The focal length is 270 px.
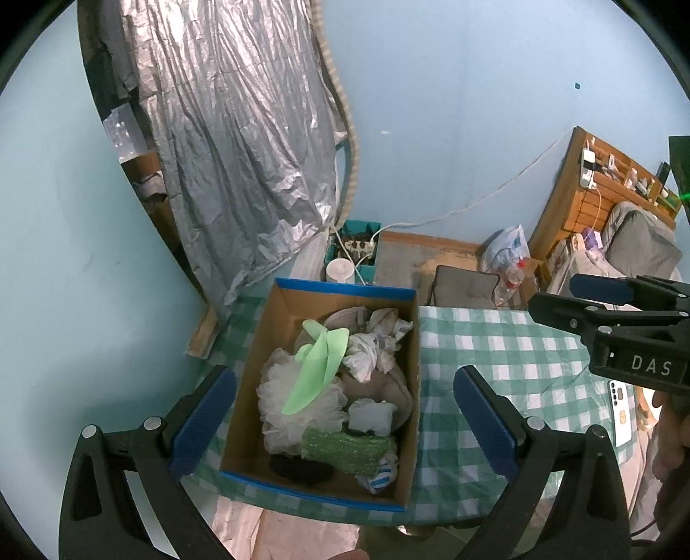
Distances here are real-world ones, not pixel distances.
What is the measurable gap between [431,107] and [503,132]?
1.147ft

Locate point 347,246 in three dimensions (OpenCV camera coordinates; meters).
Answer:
(0.025, -0.235, 1.421)

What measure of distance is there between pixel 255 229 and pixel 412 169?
93.2 cm

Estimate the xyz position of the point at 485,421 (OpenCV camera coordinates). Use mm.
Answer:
(51, 47, 76)

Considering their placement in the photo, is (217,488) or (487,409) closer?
(487,409)

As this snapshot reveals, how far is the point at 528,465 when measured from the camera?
0.047 m

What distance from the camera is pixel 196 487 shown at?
0.964 feet

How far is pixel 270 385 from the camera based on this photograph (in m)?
0.310

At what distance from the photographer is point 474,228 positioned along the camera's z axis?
135.0cm

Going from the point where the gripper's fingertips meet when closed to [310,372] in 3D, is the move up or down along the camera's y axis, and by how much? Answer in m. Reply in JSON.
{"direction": "down", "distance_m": 0.058}

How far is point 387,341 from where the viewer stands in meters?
0.362

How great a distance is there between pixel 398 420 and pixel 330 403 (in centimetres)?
8.9

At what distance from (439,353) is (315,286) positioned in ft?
0.792

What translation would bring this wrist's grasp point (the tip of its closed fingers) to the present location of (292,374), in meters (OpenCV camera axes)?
(-0.063, 0.071, 0.183)

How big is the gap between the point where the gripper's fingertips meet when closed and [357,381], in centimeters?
22.5

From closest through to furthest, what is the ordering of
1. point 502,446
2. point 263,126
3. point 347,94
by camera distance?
point 502,446 < point 263,126 < point 347,94

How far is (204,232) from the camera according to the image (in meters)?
0.395

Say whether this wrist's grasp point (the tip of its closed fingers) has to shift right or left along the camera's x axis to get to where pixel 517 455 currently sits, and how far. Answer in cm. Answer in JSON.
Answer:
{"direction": "right", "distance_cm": 5.3}

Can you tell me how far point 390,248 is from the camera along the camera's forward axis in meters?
1.532

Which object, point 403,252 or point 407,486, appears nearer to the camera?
point 407,486

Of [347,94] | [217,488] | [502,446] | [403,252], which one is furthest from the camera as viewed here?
[403,252]

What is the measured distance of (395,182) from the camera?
124.3 centimetres

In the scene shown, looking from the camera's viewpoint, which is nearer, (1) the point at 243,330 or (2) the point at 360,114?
(1) the point at 243,330

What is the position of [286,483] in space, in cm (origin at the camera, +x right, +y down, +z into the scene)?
(-7.8, 26.5, 28.5)

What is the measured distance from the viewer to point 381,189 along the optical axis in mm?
1292

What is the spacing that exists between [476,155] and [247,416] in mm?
1306

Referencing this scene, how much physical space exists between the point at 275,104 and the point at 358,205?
0.988m
